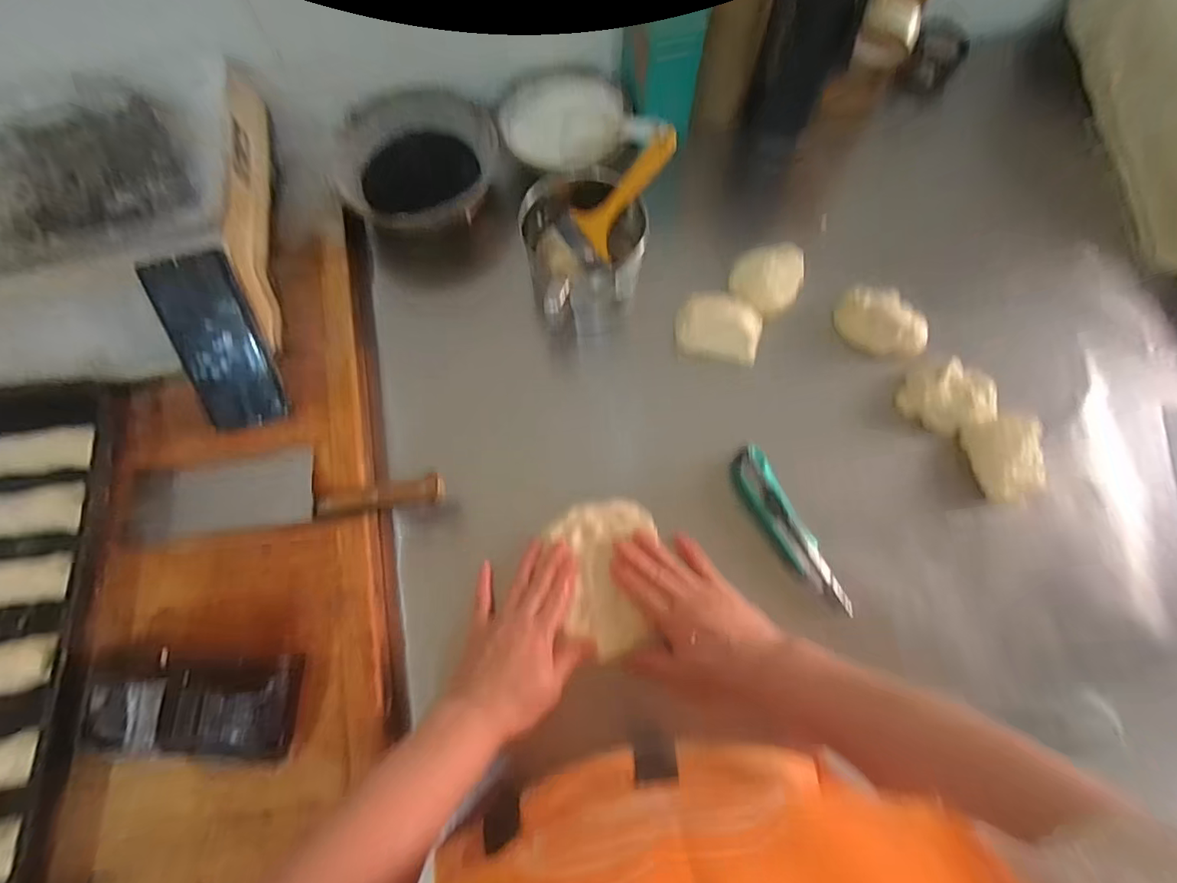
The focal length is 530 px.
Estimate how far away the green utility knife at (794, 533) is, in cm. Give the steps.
Edges: (745, 444), (848, 617)
True span across the line of sight ~ 19.7 cm
Span in the image = sqrt((848 - 745)**2 + (617 - 444)**2) = 201 px
Depth = focal length * true span / span in the image = 530 * 19.7 / 201 = 51.9 cm
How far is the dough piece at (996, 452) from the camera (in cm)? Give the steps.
Edges: (1003, 412), (1003, 503)
True span across the line of sight ~ 9.0 cm
Span in the image = 503 - 412 = 91 px
Depth = focal length * true span / span in the image = 530 * 9.0 / 91 = 52.4 cm
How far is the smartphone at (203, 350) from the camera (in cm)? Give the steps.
Edges: (177, 256), (257, 426)
True span across the line of sight ~ 17.7 cm
Span in the image = sqrt((257 - 177)**2 + (426 - 256)**2) = 188 px
Depth = focal length * true span / span in the image = 530 * 17.7 / 188 = 49.9 cm
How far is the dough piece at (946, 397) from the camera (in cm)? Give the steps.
Edges: (894, 397), (998, 397)
True span across the line of sight ~ 10.9 cm
Span in the image = 998 - 894 = 104 px
Depth = focal length * true span / span in the image = 530 * 10.9 / 104 = 55.5 cm
